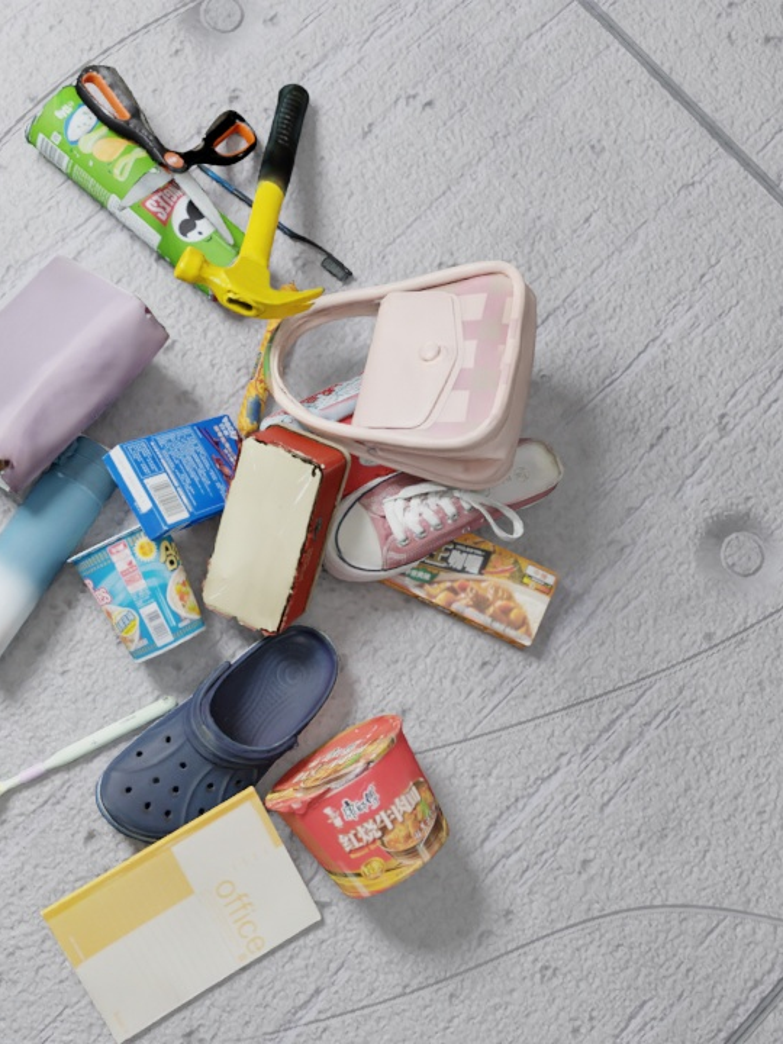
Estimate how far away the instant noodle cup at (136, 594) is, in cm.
117.3
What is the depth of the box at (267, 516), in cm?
115.1
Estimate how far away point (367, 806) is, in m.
1.09
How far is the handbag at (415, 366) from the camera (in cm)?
116.2
